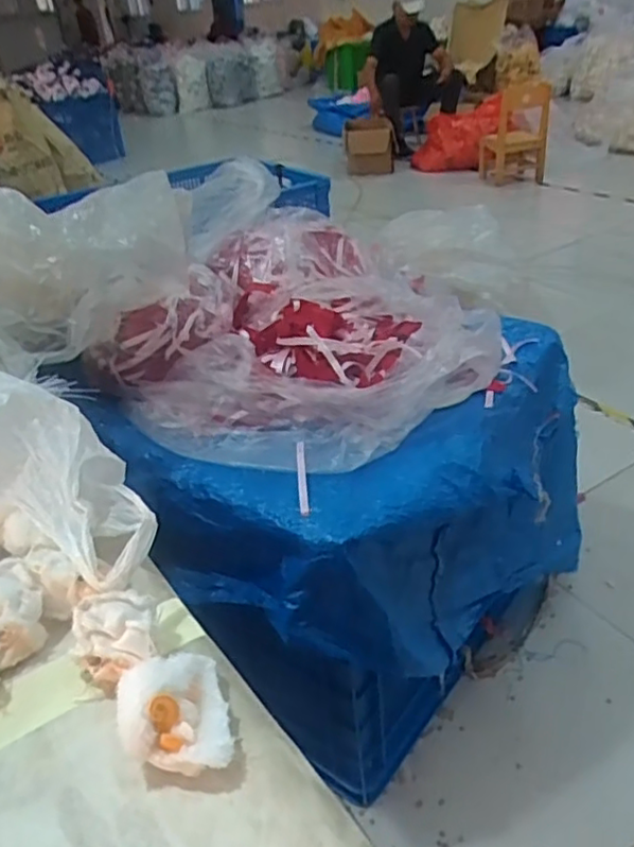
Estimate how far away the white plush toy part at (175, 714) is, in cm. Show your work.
Endpoints: (182, 651), (183, 775)
True size ~ 6.6 cm
Size in the image = sqrt((183 - 182)**2 + (775 - 651)**2) = 124 px
Focal length ~ 670 px
Depth = focal length * true size / size in the image = 670 * 6.6 / 124 = 35.7 cm
